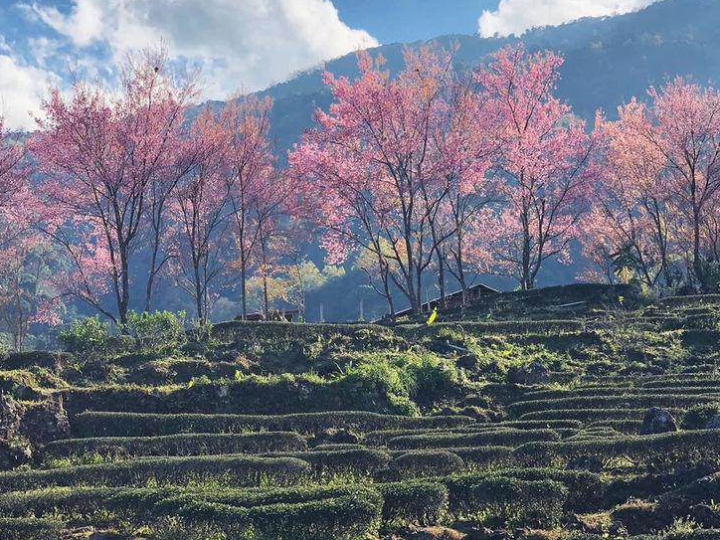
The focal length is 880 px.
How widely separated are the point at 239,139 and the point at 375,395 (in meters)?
21.3

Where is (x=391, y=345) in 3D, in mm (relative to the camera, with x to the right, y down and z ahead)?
(1163, 2794, 32615)

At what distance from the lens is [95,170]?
36872 mm

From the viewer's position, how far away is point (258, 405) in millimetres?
28181

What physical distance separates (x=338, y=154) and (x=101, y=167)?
1254 centimetres

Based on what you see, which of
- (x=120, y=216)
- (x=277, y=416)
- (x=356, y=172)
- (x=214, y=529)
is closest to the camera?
(x=214, y=529)

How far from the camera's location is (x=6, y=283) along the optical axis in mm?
74333

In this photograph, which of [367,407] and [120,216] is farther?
[120,216]

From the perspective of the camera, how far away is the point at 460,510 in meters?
19.7

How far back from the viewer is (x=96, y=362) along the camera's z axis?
29.4 metres

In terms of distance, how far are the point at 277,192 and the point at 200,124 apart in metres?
7.45

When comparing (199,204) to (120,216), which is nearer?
(120,216)

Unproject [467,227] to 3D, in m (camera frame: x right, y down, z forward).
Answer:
(9.31, -3.69, 75.80)

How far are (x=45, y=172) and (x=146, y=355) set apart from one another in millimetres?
14149

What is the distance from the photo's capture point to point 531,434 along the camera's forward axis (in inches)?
932

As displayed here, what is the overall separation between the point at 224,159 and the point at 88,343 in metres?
16.2

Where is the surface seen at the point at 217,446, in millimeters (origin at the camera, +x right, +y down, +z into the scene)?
(-3973, 4912, 24816)

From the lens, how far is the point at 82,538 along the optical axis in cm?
1959

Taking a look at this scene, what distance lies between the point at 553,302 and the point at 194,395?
20.2 meters

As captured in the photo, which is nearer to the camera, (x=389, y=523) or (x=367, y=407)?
(x=389, y=523)

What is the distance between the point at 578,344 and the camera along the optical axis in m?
33.6

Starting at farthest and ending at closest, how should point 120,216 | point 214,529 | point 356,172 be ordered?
point 356,172 → point 120,216 → point 214,529

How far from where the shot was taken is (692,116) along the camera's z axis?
46.5 meters
